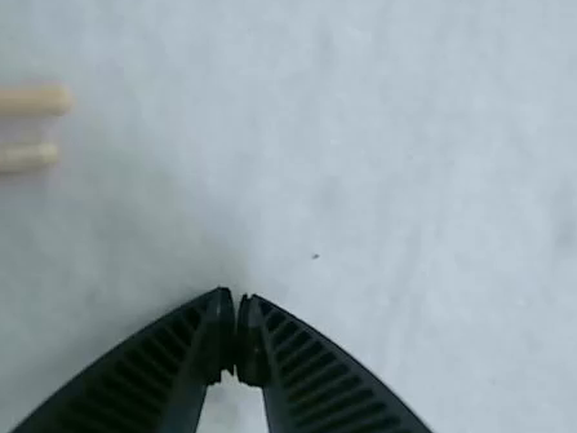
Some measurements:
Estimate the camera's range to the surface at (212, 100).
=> I'd say 13.8 cm.
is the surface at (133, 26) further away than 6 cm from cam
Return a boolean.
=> true
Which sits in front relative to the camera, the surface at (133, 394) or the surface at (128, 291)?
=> The surface at (133, 394).
